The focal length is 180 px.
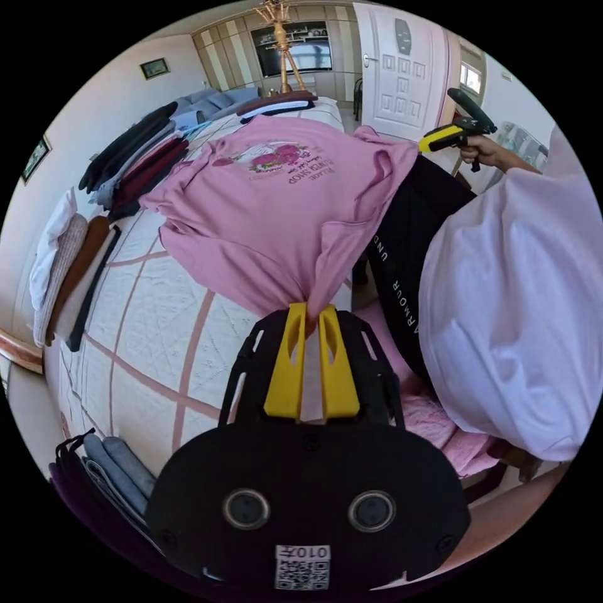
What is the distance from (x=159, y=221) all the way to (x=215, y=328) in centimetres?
32.6

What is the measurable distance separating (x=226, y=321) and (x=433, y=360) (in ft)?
0.80

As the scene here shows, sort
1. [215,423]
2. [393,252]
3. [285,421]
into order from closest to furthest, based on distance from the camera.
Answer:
[285,421] → [215,423] → [393,252]

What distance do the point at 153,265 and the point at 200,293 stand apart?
14.7 cm

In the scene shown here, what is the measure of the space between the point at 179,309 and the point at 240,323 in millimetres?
94

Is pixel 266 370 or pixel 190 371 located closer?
pixel 266 370

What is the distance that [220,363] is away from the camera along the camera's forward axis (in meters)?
0.17

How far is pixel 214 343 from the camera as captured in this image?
0.580ft

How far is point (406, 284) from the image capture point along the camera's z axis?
242 millimetres

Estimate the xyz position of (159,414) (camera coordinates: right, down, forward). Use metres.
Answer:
(-0.181, 0.133, 0.152)

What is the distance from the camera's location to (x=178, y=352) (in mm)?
177

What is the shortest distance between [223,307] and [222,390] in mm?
91

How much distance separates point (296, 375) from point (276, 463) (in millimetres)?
39

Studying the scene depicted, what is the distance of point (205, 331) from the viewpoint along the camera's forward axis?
0.18 meters

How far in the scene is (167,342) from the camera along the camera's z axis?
18.3 centimetres

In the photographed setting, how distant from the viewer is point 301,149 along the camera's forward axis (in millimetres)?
293

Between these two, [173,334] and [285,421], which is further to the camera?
[173,334]

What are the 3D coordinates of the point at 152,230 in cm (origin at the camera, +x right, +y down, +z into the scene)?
(-32.9, -17.1, 27.7)

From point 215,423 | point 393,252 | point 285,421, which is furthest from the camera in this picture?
point 393,252

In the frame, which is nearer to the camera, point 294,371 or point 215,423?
point 294,371

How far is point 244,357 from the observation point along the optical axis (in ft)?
0.27

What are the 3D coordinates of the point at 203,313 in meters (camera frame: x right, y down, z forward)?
(-0.118, 0.006, 0.189)

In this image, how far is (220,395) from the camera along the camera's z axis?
0.518 ft
